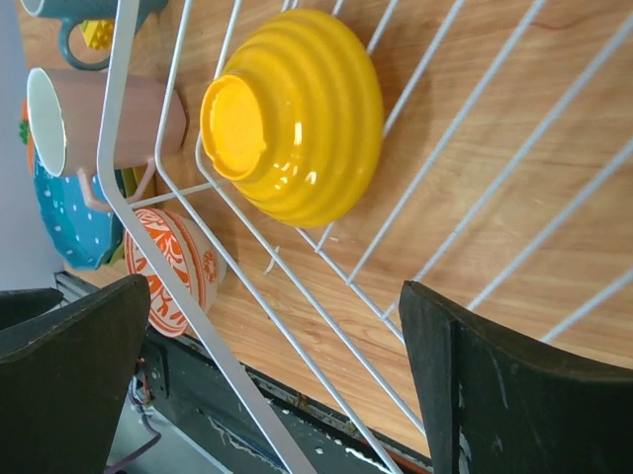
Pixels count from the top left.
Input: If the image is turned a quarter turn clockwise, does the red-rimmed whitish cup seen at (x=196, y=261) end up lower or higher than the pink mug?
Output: lower
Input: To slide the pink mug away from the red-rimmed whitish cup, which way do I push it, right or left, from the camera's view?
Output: left
